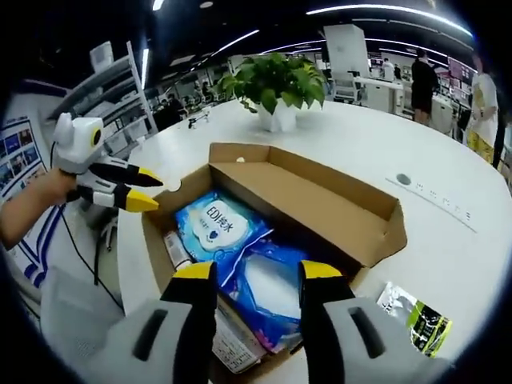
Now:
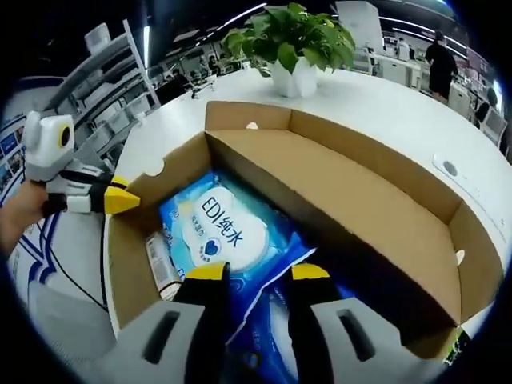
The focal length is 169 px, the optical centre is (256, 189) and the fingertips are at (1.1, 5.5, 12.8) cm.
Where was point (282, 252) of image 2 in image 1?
[255, 232]
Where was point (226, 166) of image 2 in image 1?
[222, 187]
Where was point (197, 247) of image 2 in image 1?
[204, 235]
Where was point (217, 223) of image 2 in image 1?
[217, 221]
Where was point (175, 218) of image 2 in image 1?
[187, 220]
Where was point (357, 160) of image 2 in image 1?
[316, 182]
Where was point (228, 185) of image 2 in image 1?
[224, 199]
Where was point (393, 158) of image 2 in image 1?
[344, 180]
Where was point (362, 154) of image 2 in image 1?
[320, 178]
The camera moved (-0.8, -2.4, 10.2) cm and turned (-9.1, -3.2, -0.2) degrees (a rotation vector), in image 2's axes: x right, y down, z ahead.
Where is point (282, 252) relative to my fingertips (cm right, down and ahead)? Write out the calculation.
Same point in image 1: (255, 232)
Lens distortion: small
Corrected for the turn = (255, 232) rotated by (9.1, 3.2, 0.2) degrees = (264, 204)
Shift in y = 204 − 252 = -48 px
Pixels from centre = 204 − 189 = 15 px
Depth = (focal length × move down − pixels from centre × move ahead) ÷ shift = (169 × (-2.4) − 15 × 10.2) ÷ (-48) = (-405.6 − 153) ÷ (-48) = -558.6 ÷ (-48) = 11.6 cm
Right of the camera ≈ 1.9 cm
Down from the camera ≈ 4.6 cm
From the fingertips = (right, down, depth) − fingertips = (1.9, 4.6, 11.6) − (1.1, 5.5, 12.8) = (0.8, -0.9, -1.2) cm
If I closed now, would that point be between the fingertips? yes
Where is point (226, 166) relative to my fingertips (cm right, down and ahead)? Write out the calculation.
Same point in image 1: (222, 187)
Lens distortion: small
Corrected for the turn = (222, 187) rotated by (9.1, 3.2, 0.2) degrees = (231, 160)
Shift in y = 160 − 166 = -6 px, too small to triangulate
Estimated depth ≈ 19.0 cm
Right of the camera = (x − centre x) × depth ÷ focal length = (226 − 256) × 19.0 ÷ 169 = -3.4 cm
Down from the camera = (y − centre y) × depth ÷ focal length = (166 − 189) × 19.0 ÷ 169 = -2.6 cm
From the fingertips = (right, down, depth) − fingertips = (-3.4, -2.6, 19.0) − (1.1, 5.5, 12.8) = (-4.5, -8.1, 6.2) cm
If I closed now, would that point be between the fingertips? no
